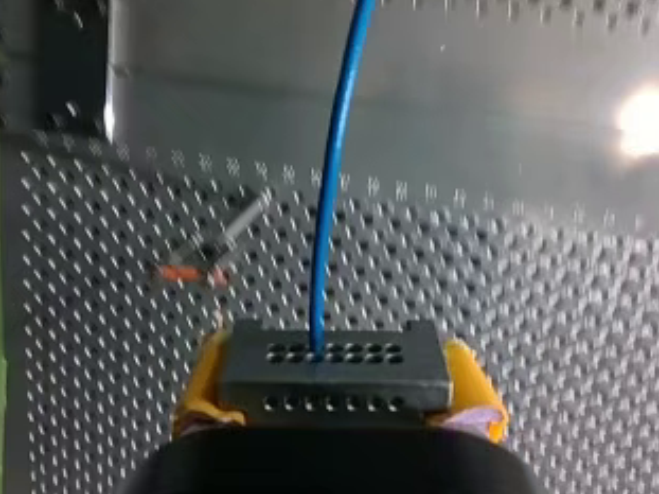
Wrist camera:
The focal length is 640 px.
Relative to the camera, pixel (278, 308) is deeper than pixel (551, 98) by 0.063 metres.
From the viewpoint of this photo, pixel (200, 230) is 0.467 metres away.
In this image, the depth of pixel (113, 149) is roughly 0.458 metres.
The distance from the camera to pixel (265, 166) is 0.449 metres.
